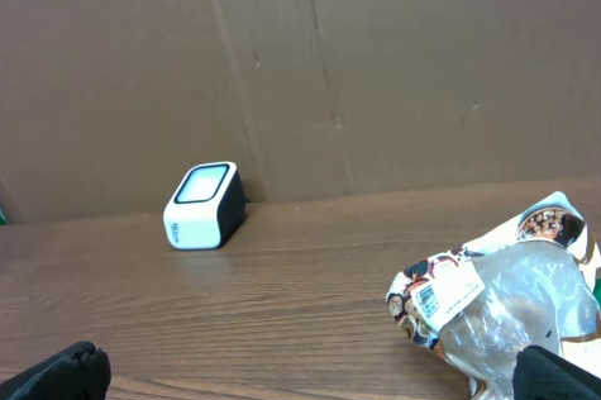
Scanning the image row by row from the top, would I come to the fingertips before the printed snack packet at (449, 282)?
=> No.
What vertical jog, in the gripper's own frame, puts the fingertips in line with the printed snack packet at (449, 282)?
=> Go 8.8 centimetres down.
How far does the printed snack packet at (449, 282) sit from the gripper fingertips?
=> Estimated at 20.6 centimetres.
